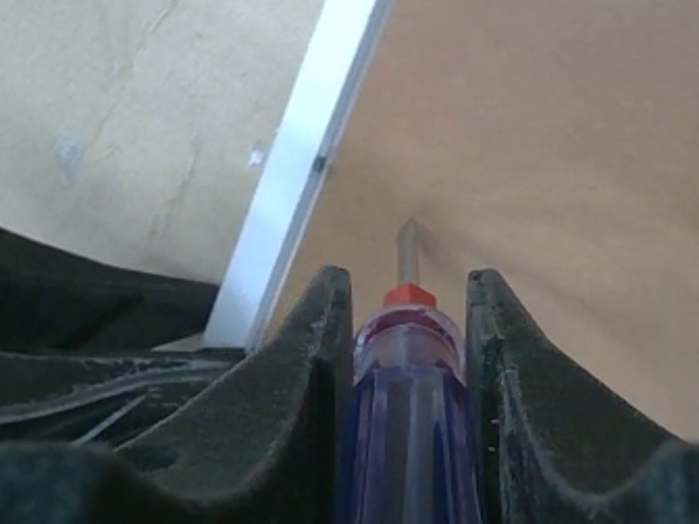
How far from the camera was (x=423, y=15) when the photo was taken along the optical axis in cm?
23.7

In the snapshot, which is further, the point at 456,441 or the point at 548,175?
the point at 548,175

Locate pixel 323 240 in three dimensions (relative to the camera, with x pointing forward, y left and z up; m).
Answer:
(0.266, 0.007, 0.007)

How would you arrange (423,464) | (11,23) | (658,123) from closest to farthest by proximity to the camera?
(423,464), (658,123), (11,23)

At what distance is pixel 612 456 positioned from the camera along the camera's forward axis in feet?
0.24

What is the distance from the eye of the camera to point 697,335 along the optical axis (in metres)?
0.21

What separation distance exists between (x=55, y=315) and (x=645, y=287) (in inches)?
6.21

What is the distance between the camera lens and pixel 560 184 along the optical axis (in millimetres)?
224

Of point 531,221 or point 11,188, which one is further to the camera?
point 11,188

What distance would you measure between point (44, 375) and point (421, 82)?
0.394 feet

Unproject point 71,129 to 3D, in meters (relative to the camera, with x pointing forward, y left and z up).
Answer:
(0.326, 0.098, 0.047)

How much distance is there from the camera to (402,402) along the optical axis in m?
0.11

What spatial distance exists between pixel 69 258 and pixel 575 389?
19.3 cm

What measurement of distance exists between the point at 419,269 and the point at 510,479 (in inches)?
6.22

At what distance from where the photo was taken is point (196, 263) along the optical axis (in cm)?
30.4

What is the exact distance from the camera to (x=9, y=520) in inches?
1.46

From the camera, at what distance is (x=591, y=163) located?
219 mm

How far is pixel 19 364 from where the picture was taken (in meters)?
0.22

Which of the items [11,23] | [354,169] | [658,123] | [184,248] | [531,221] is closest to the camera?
[658,123]

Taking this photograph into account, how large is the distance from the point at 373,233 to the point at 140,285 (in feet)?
0.23

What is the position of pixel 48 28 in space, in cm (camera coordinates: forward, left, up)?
(32.4, 10.6, 8.3)

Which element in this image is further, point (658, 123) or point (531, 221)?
point (531, 221)

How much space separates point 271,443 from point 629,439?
3.1cm
